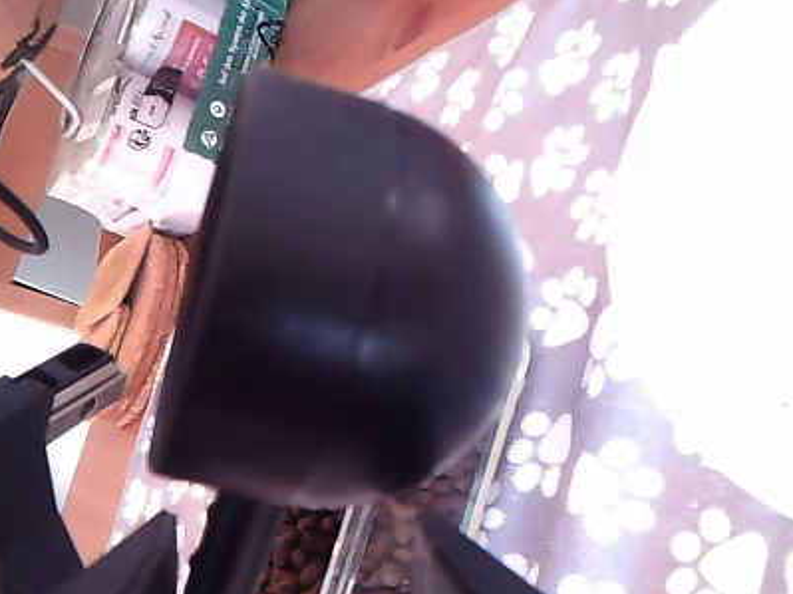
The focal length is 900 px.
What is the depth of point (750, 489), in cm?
25.7
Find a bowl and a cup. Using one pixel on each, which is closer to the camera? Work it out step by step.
Bowl: at (786, 227), depth ≈ 27.4 cm
Cup: at (338, 287), depth ≈ 8.1 cm
Depths: 8.1 < 27.4
Closer: cup
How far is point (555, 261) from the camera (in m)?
0.36
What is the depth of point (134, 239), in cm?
83.5
